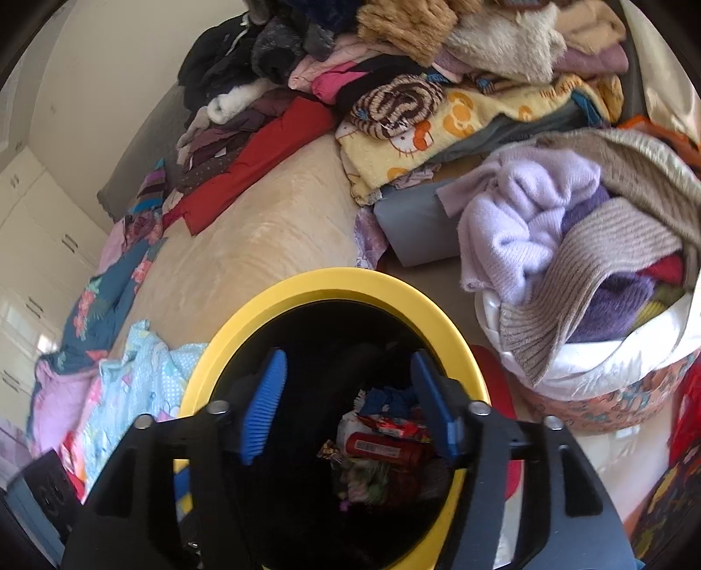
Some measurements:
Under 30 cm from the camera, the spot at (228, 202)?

No.

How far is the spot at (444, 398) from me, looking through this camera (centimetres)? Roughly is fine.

~8 cm.

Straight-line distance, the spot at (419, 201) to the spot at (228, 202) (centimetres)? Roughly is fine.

~47 cm.

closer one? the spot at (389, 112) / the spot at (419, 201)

The spot at (389, 112).

